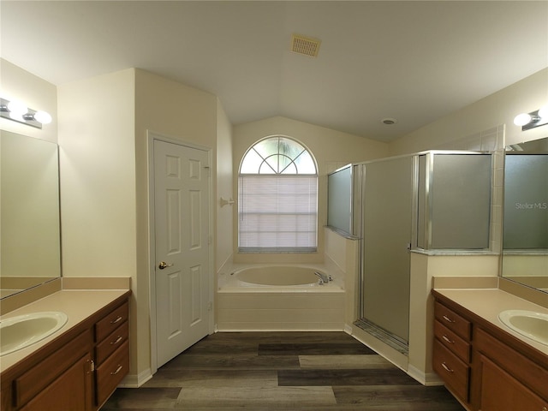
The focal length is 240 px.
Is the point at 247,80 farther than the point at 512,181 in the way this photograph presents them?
Yes

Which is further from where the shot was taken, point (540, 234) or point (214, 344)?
point (214, 344)

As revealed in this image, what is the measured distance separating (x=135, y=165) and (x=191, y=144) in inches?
23.0

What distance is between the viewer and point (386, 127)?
10.5 ft

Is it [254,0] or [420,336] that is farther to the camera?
[420,336]

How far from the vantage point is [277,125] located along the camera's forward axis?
3.80 m

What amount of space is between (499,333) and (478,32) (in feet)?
5.83

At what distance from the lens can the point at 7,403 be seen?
3.47 feet

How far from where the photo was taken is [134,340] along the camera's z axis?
6.35 feet

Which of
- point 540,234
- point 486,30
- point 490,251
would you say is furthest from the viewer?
point 490,251

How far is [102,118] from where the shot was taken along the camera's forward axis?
1.88 metres

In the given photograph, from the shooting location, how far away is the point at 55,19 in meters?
1.34

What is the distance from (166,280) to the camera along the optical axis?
7.01 ft

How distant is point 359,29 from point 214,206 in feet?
6.53

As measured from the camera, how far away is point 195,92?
2.36m

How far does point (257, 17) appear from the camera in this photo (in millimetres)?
1578

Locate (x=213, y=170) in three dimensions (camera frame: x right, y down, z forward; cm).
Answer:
(-65, -37, 259)

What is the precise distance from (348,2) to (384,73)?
81 centimetres

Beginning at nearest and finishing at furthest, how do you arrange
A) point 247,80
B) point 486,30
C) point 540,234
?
1. point 486,30
2. point 540,234
3. point 247,80

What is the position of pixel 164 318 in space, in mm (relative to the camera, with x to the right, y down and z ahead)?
(-975, 1013, 2135)

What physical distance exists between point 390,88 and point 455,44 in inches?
27.0

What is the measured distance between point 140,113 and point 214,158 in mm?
821

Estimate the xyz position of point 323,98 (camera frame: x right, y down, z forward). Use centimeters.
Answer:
(57, -125, 278)
